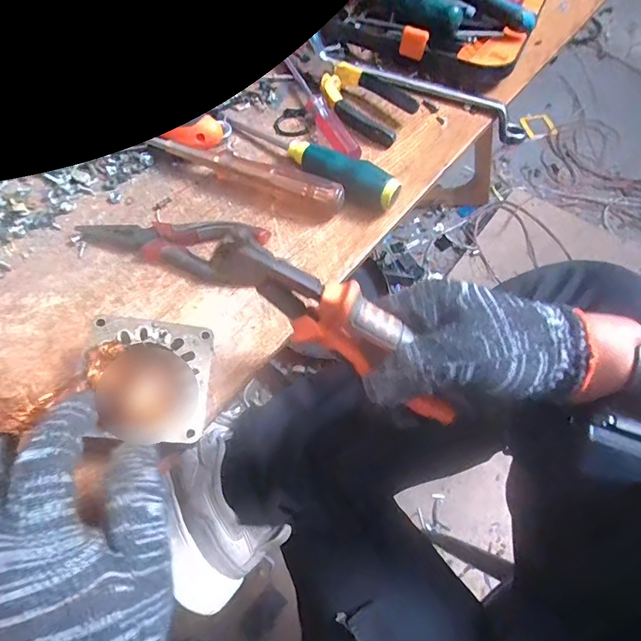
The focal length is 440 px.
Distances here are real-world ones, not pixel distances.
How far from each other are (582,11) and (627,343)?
1.534 ft

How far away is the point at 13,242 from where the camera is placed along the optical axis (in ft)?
1.209

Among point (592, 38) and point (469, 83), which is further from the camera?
point (592, 38)

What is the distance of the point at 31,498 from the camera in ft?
0.638

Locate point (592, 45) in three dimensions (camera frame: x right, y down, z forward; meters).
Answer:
(1.077, -1.091, 1.727)

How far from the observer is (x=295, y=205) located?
0.376 m

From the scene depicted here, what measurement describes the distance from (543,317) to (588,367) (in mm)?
36

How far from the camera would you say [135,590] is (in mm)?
205

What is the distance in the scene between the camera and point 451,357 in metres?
0.234

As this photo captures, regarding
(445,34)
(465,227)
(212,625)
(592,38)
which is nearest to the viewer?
(445,34)

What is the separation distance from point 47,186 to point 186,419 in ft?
0.882

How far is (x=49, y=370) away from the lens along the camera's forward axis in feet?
1.053

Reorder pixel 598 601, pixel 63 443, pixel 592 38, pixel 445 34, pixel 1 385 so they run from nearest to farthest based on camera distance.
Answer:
pixel 63 443 → pixel 1 385 → pixel 598 601 → pixel 445 34 → pixel 592 38

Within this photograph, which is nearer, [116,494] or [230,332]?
[116,494]

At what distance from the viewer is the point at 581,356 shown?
240mm

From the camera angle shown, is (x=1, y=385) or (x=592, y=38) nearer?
(x=1, y=385)

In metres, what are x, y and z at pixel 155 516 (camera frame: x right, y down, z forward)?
(-0.086, 0.102, 0.227)

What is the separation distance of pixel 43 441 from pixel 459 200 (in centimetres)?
130.1

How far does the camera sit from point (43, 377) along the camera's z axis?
1.050 ft

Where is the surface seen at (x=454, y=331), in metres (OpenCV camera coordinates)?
(0.074, 0.006, 0.241)

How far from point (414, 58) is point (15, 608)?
515mm

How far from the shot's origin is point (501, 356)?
0.233 m

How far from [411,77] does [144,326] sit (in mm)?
361
